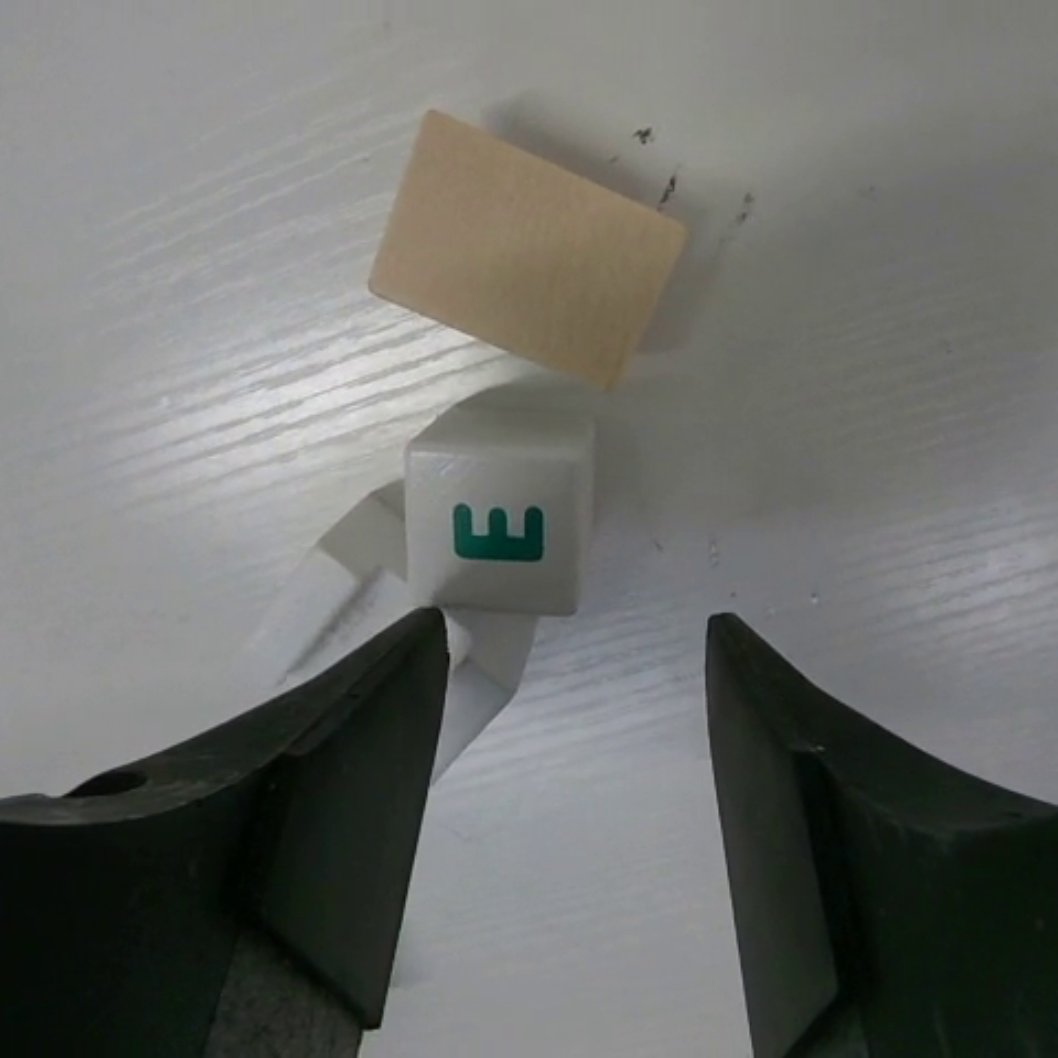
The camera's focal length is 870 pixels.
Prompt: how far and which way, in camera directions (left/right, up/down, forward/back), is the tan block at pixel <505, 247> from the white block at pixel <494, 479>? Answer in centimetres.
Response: 0.2 cm right, then 3.6 cm up, then 0.5 cm back

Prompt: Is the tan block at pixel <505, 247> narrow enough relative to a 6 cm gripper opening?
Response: Yes

